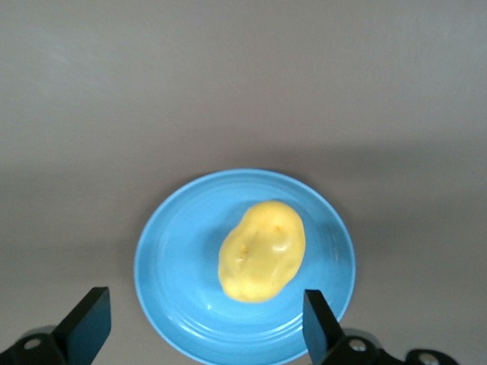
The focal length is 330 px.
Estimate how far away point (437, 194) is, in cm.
31.0
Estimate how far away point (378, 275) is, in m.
0.327
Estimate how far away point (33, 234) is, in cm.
31.5
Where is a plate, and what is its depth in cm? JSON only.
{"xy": [223, 332], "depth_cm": 33.0}
